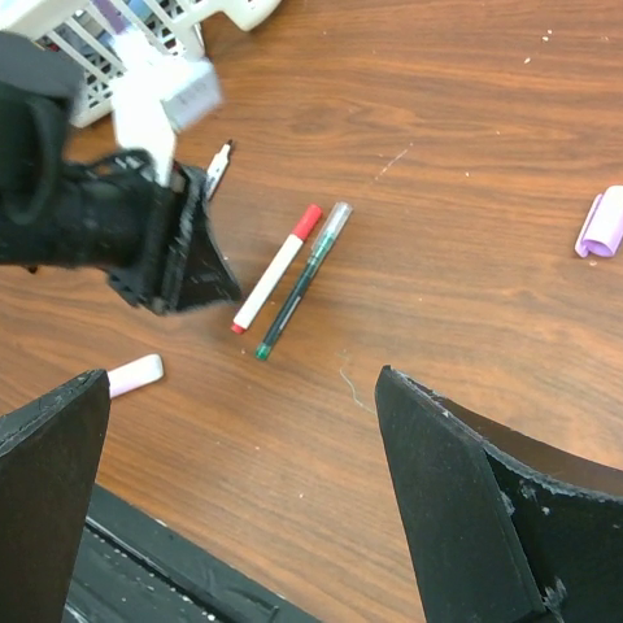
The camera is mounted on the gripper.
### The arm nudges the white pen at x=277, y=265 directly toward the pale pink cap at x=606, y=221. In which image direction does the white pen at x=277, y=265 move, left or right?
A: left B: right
B

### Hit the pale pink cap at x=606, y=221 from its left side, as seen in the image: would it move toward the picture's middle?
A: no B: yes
A

